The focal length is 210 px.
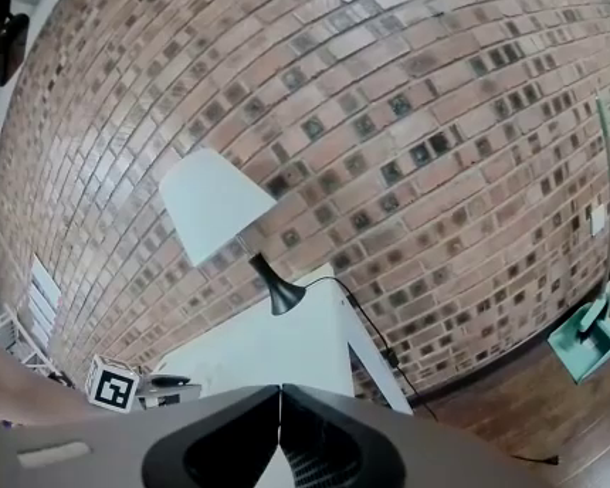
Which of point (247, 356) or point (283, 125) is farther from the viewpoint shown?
point (283, 125)

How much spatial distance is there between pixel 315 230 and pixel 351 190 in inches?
5.01

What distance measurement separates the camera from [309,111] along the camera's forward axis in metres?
0.461

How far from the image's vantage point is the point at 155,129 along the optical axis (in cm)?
48.1

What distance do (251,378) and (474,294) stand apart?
25.65 inches

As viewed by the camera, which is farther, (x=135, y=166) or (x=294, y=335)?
(x=135, y=166)

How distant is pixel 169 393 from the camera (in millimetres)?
257

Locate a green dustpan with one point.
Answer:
[585, 332]

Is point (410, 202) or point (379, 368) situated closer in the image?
point (410, 202)

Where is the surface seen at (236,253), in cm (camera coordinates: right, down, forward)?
(-18.9, 2.3, 57.1)

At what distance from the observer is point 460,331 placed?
1.920 ft

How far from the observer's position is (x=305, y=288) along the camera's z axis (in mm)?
485

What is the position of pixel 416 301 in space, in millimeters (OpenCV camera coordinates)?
(322, 155, 569)

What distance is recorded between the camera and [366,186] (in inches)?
19.66

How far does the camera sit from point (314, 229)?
0.537 meters

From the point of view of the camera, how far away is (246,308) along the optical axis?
2.041ft

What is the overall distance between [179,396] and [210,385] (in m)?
0.080

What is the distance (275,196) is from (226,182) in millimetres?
176
